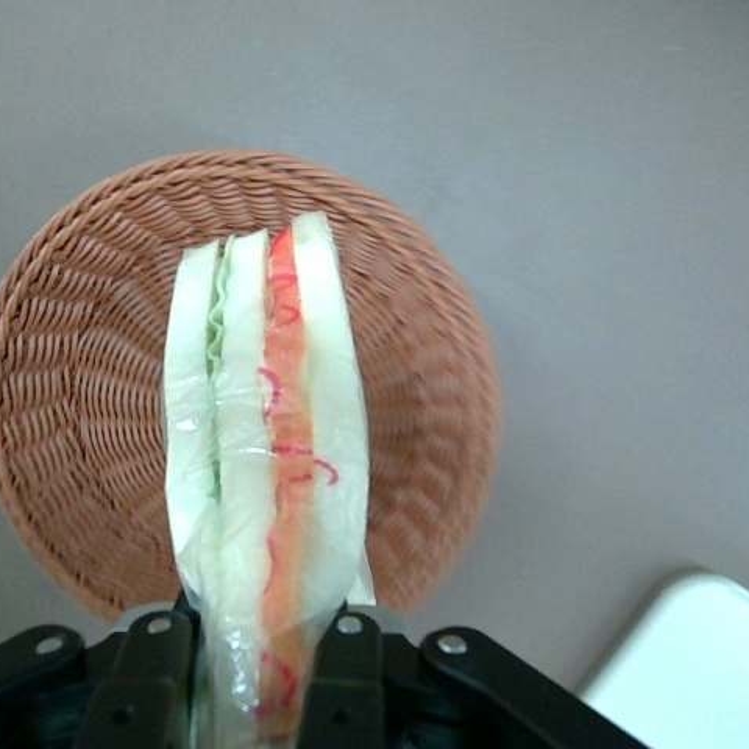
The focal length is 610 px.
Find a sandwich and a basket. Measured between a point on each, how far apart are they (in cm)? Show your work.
Sandwich: at (266, 468), depth ~ 13.6 cm
Basket: at (63, 408), depth ~ 38.1 cm
Offset in the image plane ~ 14.9 cm
Depth offset = 38.1 - 13.6 = 24.5 cm
Straight-line distance = sqrt(offset in the image plane**2 + depth offset**2) = sqrt(14.9**2 + 24.5**2) = 28.7 cm
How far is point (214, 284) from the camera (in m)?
0.161
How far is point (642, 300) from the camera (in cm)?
36.4
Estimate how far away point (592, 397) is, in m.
0.376
